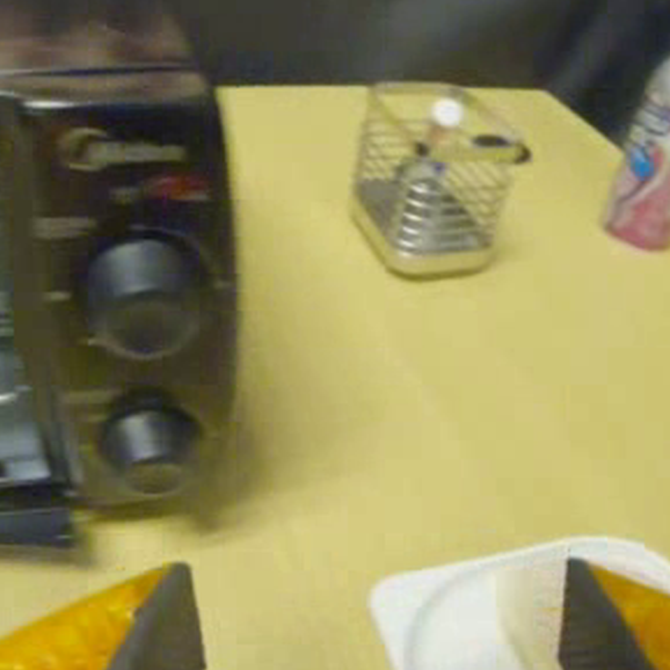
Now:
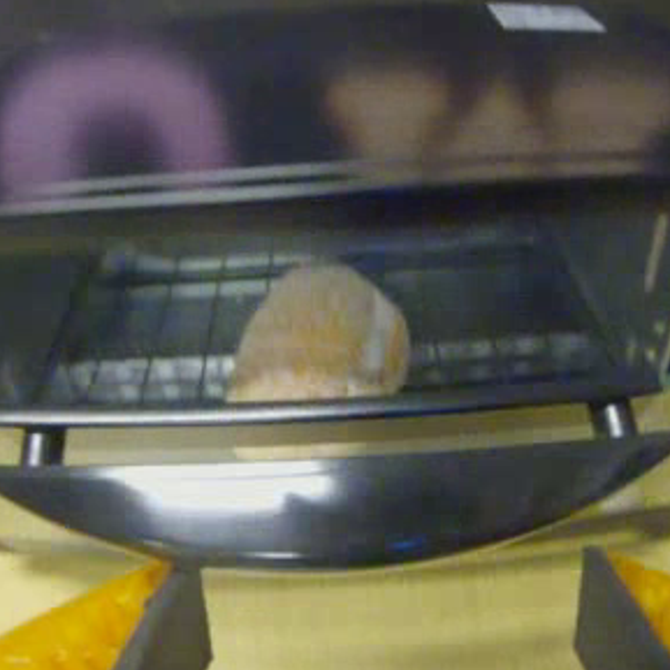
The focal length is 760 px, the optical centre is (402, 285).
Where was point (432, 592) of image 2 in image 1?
out of view
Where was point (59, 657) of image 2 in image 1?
on the gripper
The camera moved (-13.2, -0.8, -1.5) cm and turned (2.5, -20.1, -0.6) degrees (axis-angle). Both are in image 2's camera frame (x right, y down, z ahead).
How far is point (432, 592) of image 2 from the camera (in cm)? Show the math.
Match in image 1: out of view, so can't triangulate
Depth ~ 27.7 cm
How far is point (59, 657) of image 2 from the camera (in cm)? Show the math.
Match in image 1: it moves with the camera, so can't triangulate
Depth ~ 9.9 cm
